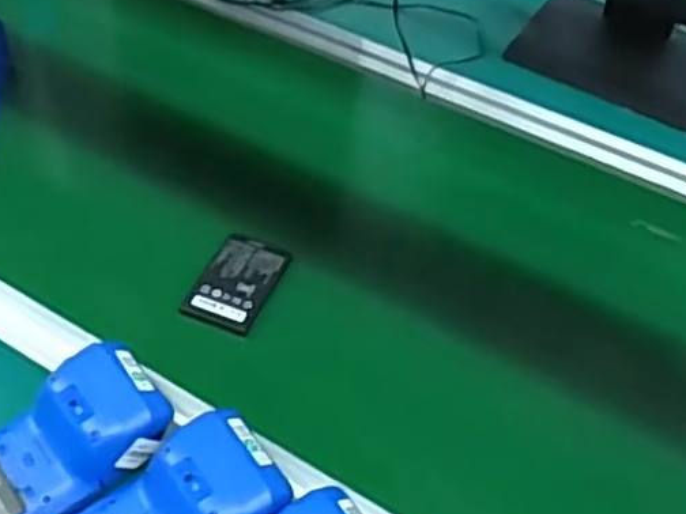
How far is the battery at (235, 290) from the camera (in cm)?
71.3
